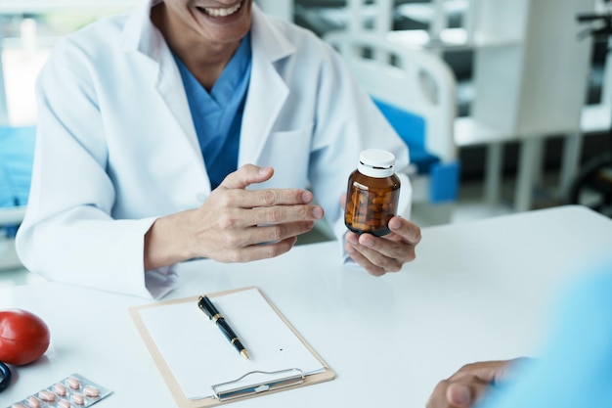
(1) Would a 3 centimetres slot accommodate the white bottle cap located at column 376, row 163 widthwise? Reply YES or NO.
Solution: NO
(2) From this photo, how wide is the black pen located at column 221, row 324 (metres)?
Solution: 0.012
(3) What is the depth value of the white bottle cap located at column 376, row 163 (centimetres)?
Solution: 146.1
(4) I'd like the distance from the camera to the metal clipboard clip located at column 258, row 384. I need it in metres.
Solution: 1.399
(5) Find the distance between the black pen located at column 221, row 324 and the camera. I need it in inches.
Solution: 59.9
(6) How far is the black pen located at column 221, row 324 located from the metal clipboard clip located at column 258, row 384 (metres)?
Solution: 0.146
